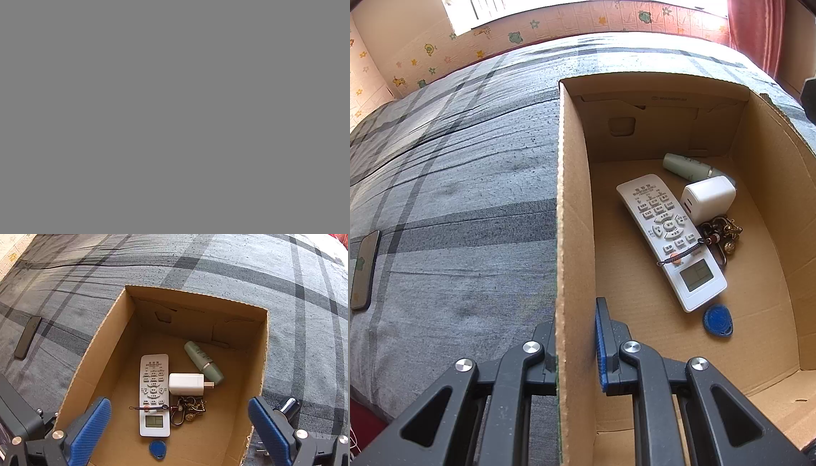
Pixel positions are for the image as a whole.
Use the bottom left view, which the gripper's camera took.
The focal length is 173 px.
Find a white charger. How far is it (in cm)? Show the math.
Location: (186, 384)
Endpoints: (168, 384), (212, 385)
Size in the image = sqrt((212 - 168)^2 + (385 - 384)^2) = 44 px
True size: about 6.5 cm
Depth = focal length * true size / size in the image = 173 * 6.5 / 44 = 25.6 cm
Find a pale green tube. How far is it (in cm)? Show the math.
Location: (203, 361)
Endpoints: (186, 342), (220, 382)
Size in the image = sqrt((220 - 186)^2 + (382 - 342)^2) = 52 px
True size: about 8.9 cm
Depth = focal length * true size / size in the image = 173 * 8.9 / 52 = 29.6 cm
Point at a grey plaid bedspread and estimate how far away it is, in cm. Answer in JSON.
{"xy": [310, 323], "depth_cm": 30.5}
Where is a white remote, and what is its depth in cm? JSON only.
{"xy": [154, 392], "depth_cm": 25.9}
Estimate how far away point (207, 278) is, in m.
0.39
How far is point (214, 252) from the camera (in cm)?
43.3
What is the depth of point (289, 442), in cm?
6.1
